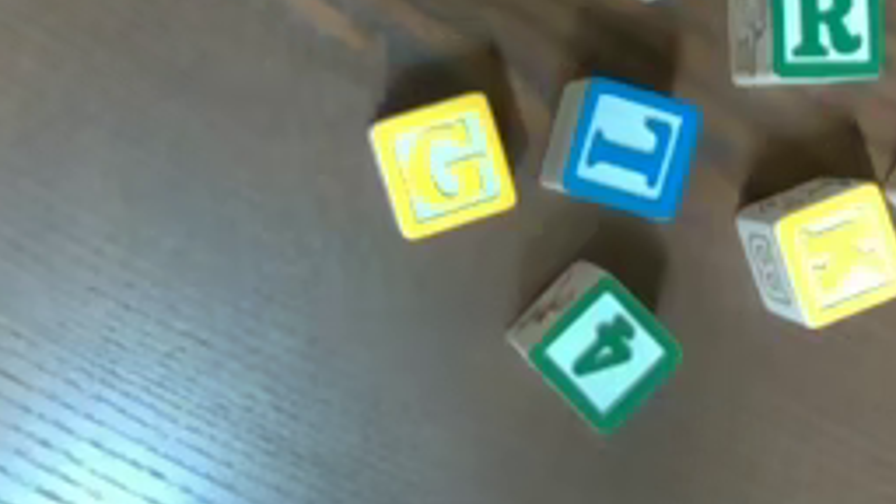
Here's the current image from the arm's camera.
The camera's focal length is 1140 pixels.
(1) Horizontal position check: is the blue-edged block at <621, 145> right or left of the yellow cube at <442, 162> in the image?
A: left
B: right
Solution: B
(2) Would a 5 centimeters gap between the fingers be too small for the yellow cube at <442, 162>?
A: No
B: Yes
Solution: A
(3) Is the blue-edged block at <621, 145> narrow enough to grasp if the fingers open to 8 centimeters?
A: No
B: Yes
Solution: B
